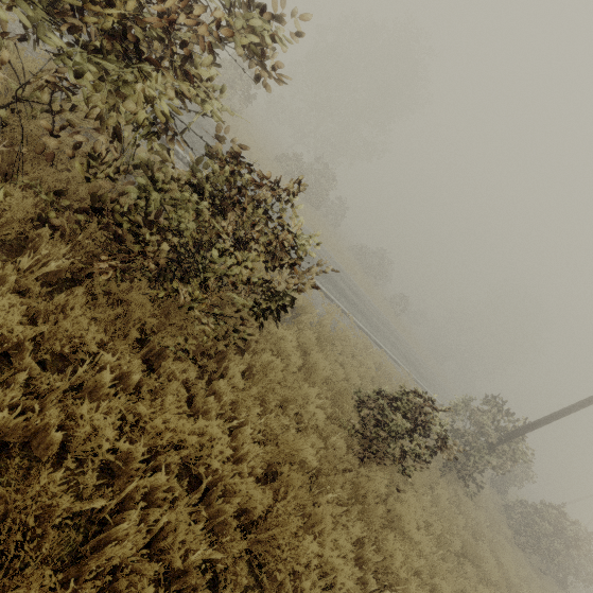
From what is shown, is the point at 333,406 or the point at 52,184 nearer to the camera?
the point at 52,184

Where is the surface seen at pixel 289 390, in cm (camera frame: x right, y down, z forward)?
(-12, 166, 595)

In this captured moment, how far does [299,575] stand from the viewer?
150 inches

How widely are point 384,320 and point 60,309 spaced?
73.7ft

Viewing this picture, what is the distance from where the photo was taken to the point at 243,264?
3.96 metres

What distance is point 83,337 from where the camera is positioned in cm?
346

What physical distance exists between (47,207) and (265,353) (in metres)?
3.64

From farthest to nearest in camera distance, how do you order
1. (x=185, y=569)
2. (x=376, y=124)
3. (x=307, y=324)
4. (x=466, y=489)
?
(x=376, y=124) > (x=466, y=489) > (x=307, y=324) > (x=185, y=569)

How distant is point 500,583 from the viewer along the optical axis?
903 cm

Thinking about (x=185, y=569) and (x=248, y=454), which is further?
(x=248, y=454)

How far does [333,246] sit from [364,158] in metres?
19.4

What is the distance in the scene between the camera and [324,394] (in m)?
7.10

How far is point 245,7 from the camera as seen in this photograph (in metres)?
3.56

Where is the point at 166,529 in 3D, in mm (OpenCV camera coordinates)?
(-1064, 1912, 2791)

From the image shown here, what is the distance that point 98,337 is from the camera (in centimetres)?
321

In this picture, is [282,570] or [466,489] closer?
[282,570]

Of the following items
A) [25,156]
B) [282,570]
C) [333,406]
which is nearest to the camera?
[282,570]

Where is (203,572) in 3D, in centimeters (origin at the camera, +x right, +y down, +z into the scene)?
(-86, 256, 315)

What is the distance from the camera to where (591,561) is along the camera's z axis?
18.5 metres

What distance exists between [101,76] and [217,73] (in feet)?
7.32

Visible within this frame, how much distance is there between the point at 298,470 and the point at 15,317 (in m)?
4.29

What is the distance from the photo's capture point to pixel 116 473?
3039mm
